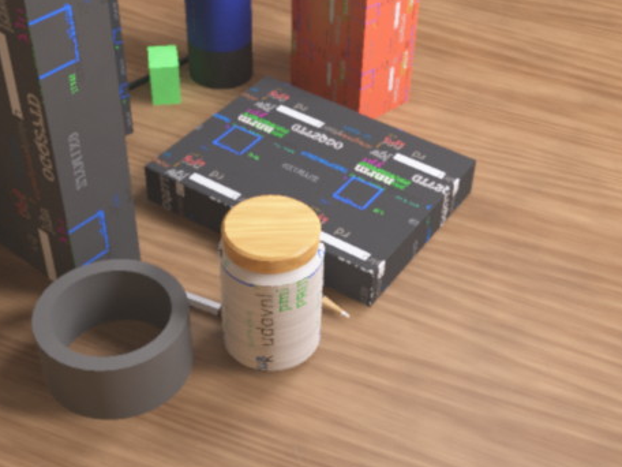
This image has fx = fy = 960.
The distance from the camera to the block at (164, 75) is 85.7 centimetres.
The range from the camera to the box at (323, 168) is 75.6 centimetres.
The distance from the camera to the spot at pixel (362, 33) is 79.8 centimetres.
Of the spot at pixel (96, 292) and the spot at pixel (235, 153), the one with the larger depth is the spot at pixel (235, 153).
